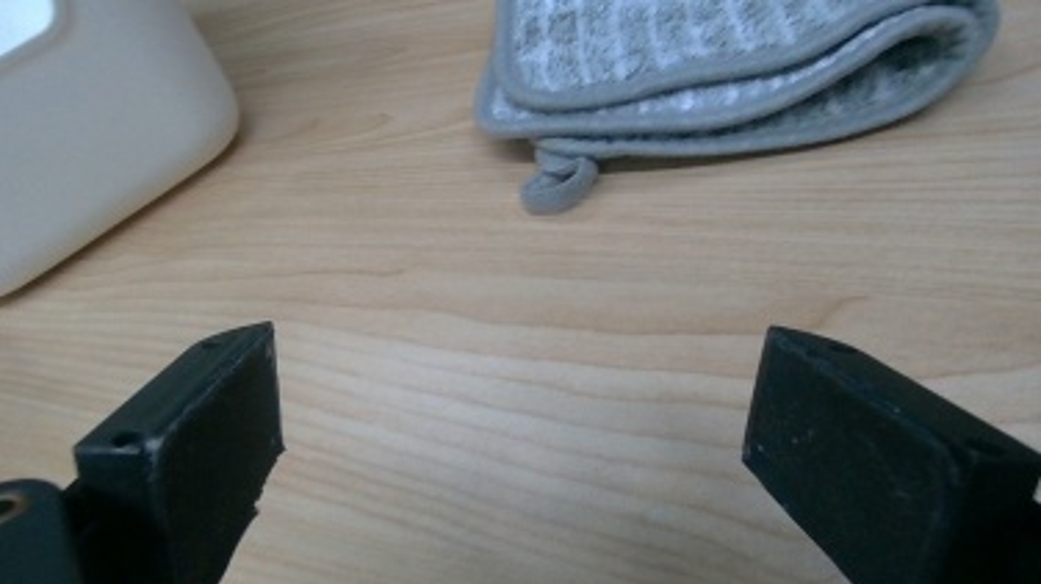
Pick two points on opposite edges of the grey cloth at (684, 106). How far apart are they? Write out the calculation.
Real size ≈ 14.3 cm
Endpoints: (477, 106), (926, 106)
Size in the image = 926 - 477 = 449 px
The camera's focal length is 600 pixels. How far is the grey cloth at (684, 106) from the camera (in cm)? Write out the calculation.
Depth = focal length * real size / size in the image = 600 * 14.3 / 449 = 19.1 cm
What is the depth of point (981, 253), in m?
0.149
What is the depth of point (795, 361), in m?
0.085
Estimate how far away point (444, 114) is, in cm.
26.7
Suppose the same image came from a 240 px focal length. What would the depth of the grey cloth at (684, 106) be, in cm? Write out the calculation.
Depth = focal length * real size / size in the image = 240 * 14.3 / 449 = 7.6 cm
